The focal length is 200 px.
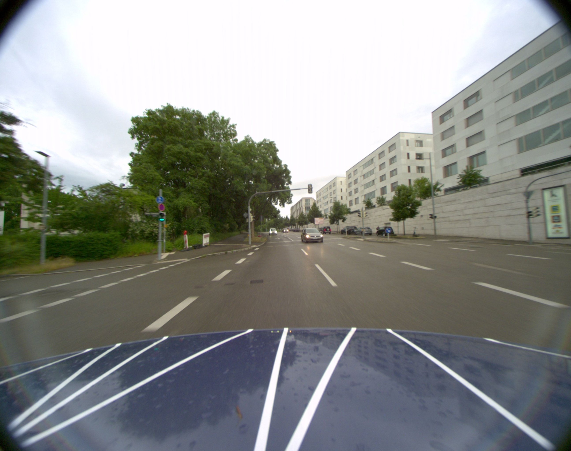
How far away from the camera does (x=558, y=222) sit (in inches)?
695

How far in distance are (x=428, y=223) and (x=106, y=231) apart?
38924mm

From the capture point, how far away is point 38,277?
9.00m

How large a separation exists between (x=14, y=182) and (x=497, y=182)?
37945 millimetres

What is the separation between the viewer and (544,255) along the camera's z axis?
9403 millimetres

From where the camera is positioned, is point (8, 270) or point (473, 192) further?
point (473, 192)

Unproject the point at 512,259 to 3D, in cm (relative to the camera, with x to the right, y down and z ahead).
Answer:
(950, 134, 841)

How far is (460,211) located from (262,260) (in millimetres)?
28605

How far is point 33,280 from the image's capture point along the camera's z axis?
324 inches

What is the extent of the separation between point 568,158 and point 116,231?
4217 cm

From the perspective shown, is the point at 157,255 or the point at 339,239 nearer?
the point at 157,255

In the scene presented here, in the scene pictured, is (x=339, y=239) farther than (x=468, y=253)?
Yes

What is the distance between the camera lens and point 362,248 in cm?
1373

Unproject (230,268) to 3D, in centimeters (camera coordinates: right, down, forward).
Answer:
(-241, 177, 863)

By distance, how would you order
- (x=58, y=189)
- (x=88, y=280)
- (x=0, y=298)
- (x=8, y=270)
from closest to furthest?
(x=0, y=298)
(x=88, y=280)
(x=8, y=270)
(x=58, y=189)

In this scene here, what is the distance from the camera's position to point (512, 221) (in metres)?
20.8

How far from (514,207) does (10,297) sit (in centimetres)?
3477

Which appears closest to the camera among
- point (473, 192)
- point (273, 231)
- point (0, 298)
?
point (0, 298)

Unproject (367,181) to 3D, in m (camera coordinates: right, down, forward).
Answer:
(22.50, -12.87, 55.86)

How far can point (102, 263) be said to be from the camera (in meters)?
12.1

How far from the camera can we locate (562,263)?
24.7 feet

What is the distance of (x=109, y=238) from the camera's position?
13069 mm

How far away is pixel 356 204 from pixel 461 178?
35.4 m
